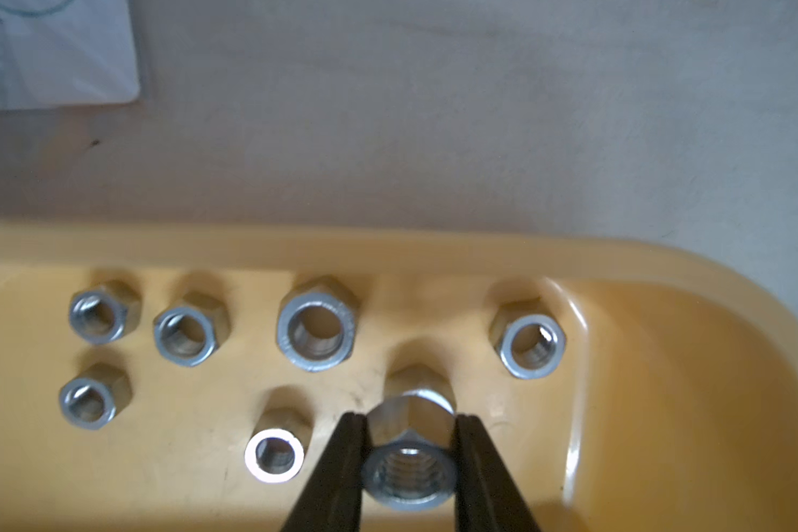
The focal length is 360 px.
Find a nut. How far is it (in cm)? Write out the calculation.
Pixel: (102, 307)
Opposite edges: (95, 287), (117, 339)
Size in pixels = sqrt((117 - 95)^2 + (339 - 287)^2) = 56 px
Actual size ≈ 1.7 cm
Depth = focal length * actual size / size in pixels = 360 * 1.7 / 56 = 10.9 cm
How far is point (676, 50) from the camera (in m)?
0.117
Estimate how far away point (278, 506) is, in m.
0.137
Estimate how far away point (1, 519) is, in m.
0.130
